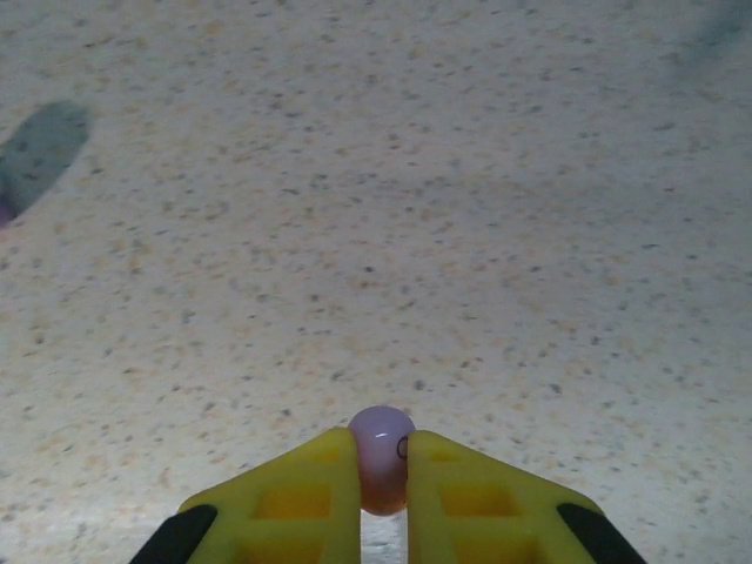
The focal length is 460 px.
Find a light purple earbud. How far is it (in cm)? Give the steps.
Location: (382, 428)
Edges: (378, 405), (396, 512)
Apparent size = sqrt((396 - 378)^2 + (512 - 405)^2) = 109 px
Physical size ≈ 2.0 cm
Depth = focal length * physical size / apparent size = 460 * 2.0 / 109 = 8.4 cm
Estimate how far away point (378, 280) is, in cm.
16.1
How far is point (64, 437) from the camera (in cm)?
14.9
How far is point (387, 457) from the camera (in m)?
0.086
